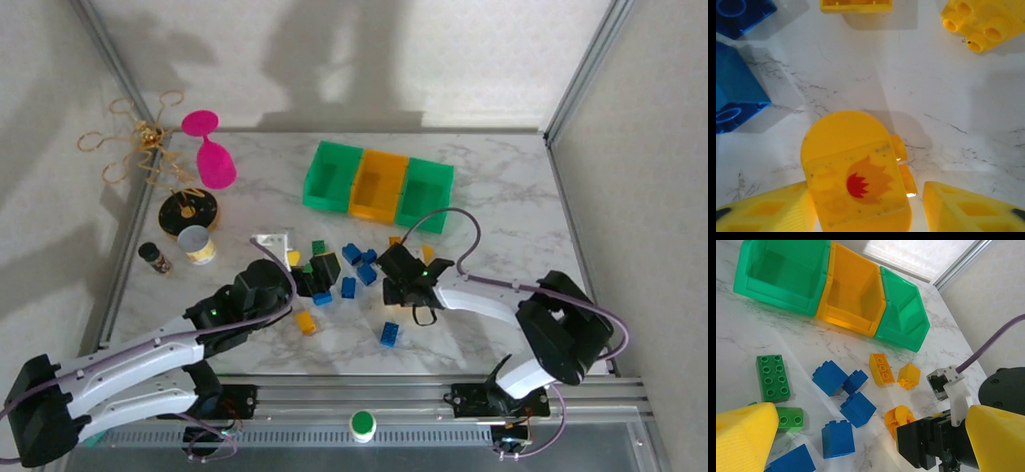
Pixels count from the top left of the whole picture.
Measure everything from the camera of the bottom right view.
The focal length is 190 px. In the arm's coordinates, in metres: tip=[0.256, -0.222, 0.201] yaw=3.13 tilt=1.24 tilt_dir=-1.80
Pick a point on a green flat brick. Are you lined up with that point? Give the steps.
Green flat brick: at (774, 376)
Where the gripper would land if lowered vertically: (794, 457)
Gap right in the image ≈ -0.046 m
Gap up in the image ≈ 0.092 m
Image right, in the arm's axes = (cos(yaw), sin(yaw)) = (cos(3.13), sin(3.13)) = (-1.000, 0.012)
Image up, in the arm's axes = (-sin(yaw), cos(yaw)) = (-0.012, -1.000)
Move = gap right × image right + gap up × image up = -0.046 × (-1.000, 0.012) + 0.092 × (-0.012, -1.000) = (0.045, -0.093) m
Goal = tip + move = (0.256, -0.222) + (0.045, -0.093) = (0.301, -0.315) m
Distance to move = √(0.045² + (-0.093)²) = 0.103 m
Lined up (within 0.02 m)? 0.103 ≥ 0.02, so no
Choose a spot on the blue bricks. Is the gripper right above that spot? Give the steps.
Blue bricks: at (857, 409)
Where the gripper would land if lowered vertically: (794, 457)
Gap right in the image ≈ 0.075 m
Gap up in the image ≈ 0.071 m
Image right, in the arm's axes = (cos(yaw), sin(yaw)) = (cos(3.13), sin(3.13)) = (-1.000, 0.012)
Image up, in the arm's axes = (-sin(yaw), cos(yaw)) = (-0.012, -1.000)
Move = gap right × image right + gap up × image up = 0.075 × (-1.000, 0.012) + 0.071 × (-0.012, -1.000) = (-0.076, -0.070) m
Goal = tip + move = (0.256, -0.222) + (-0.076, -0.070) = (0.180, -0.292) m
Distance to move = √((-0.076)² + (-0.070)²) = 0.103 m
Lined up (within 0.02 m)? 0.103 ≥ 0.02, so no
